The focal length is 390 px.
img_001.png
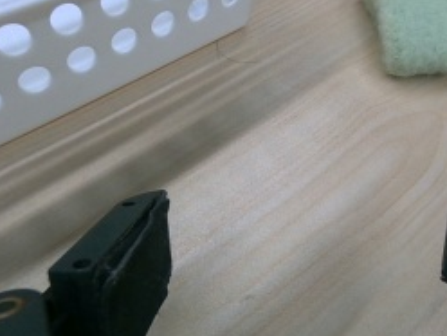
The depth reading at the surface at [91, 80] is one hundred thirty-nine millimetres.
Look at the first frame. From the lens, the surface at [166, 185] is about one hundred thirty-three millimetres away.
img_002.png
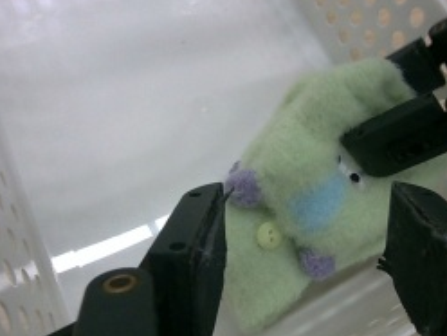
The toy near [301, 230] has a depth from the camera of one hundred fifty-five millimetres.
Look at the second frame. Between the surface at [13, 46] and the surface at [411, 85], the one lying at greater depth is the surface at [13, 46].
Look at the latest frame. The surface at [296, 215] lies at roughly one hundred fifty-five millimetres from the camera.
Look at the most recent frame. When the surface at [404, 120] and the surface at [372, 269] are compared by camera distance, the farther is the surface at [372, 269].
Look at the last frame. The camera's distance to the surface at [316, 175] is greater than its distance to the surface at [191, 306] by eighty-five millimetres.
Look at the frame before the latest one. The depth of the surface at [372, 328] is one hundred ten millimetres.
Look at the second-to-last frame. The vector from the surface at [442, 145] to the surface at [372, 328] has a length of seventy-nine millimetres.
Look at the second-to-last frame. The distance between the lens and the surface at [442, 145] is one hundred forty-five millimetres.
